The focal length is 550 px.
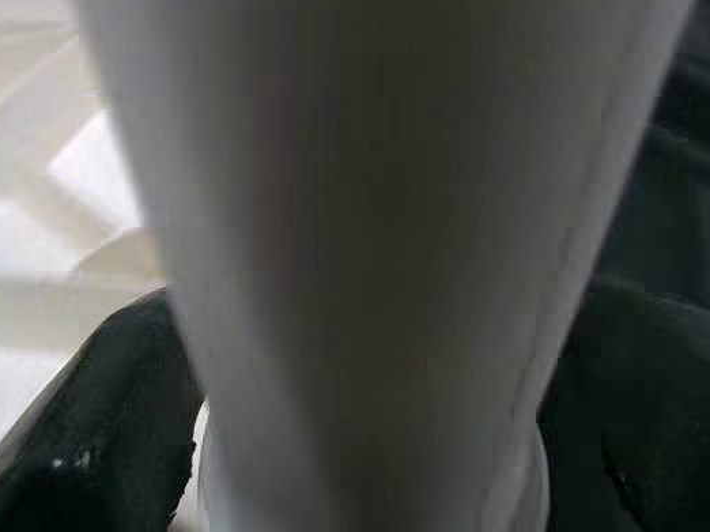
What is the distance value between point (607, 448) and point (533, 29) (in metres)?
0.054

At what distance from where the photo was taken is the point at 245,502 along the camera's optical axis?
0.230 feet

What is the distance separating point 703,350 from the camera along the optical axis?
66 millimetres

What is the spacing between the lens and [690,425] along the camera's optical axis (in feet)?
0.207

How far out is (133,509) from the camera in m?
0.061

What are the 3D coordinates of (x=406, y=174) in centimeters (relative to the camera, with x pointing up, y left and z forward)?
(0.9, -0.5, 5.3)

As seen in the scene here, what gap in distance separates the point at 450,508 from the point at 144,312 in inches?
1.75

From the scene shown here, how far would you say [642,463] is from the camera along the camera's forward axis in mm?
68

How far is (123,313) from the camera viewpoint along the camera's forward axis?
71mm

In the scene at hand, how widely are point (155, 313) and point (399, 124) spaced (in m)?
0.040

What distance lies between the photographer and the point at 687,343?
0.221 ft

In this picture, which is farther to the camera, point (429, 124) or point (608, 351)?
point (608, 351)

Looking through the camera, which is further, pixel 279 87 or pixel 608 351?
pixel 608 351

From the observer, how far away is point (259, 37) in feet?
0.168

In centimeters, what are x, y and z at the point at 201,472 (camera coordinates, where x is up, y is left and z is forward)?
(-3.0, 2.2, 7.9)

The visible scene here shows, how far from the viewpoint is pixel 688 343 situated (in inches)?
2.65

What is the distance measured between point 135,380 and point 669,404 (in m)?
0.062

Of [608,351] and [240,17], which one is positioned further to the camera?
[608,351]

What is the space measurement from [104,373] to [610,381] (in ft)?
0.206

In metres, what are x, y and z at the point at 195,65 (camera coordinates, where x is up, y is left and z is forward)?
(0.024, 0.019, 0.064)
